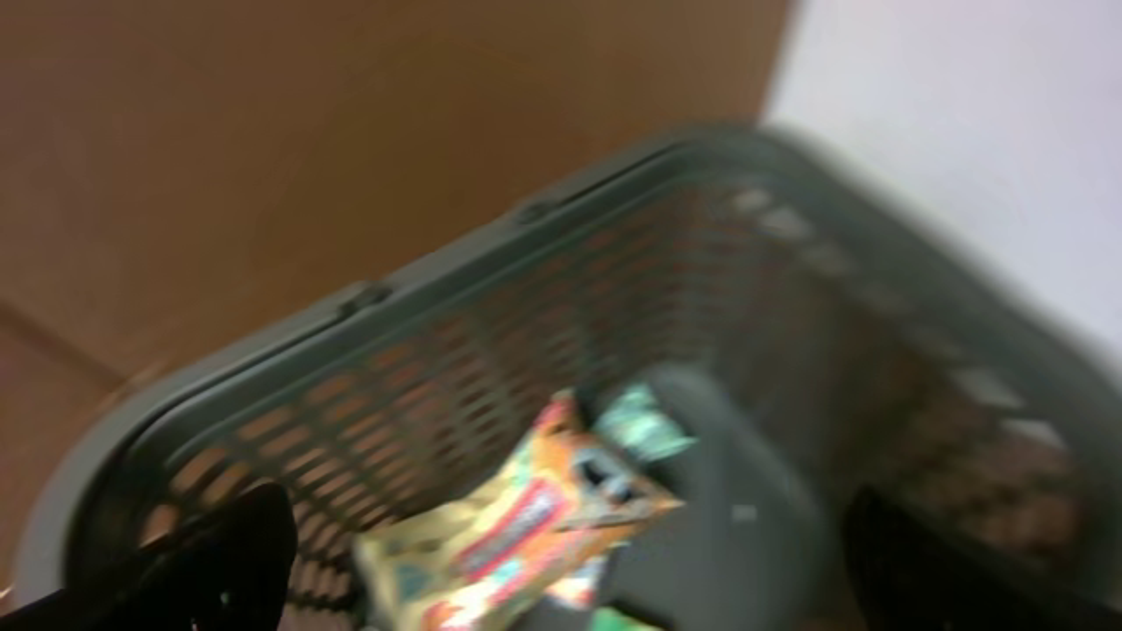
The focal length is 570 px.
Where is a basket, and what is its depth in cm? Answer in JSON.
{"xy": [703, 262], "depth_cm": 42.8}
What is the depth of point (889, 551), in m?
0.078
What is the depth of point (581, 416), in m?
0.501
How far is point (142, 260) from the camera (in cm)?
34.4
